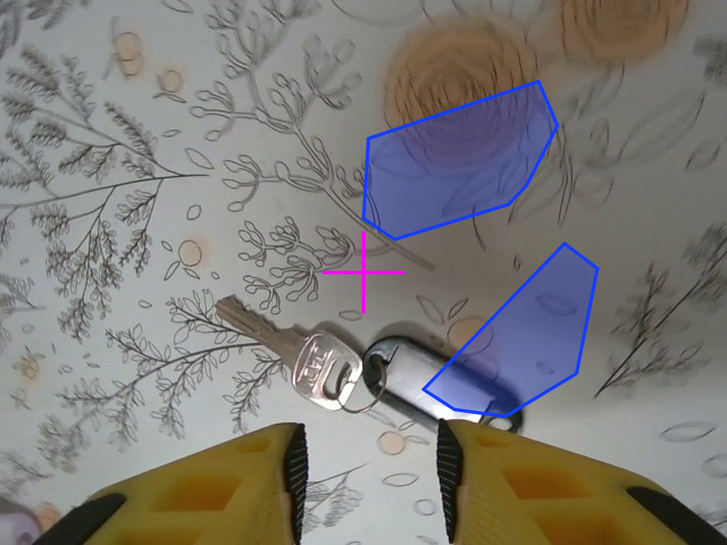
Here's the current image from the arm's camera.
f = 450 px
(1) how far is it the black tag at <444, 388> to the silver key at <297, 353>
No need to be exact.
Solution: 2 in
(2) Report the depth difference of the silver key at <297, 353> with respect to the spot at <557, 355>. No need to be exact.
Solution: 1 in
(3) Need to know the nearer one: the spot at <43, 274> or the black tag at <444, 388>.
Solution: the black tag at <444, 388>
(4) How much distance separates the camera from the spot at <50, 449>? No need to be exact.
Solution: 7 in
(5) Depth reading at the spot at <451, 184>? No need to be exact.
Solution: 5 in
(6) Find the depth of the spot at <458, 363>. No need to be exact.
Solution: 5 in
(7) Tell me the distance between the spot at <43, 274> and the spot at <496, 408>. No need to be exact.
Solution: 7 in
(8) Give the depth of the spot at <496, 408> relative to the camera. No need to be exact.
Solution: 5 in
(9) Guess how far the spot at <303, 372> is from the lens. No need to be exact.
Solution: 6 in
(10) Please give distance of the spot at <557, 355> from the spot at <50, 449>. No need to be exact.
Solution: 8 in
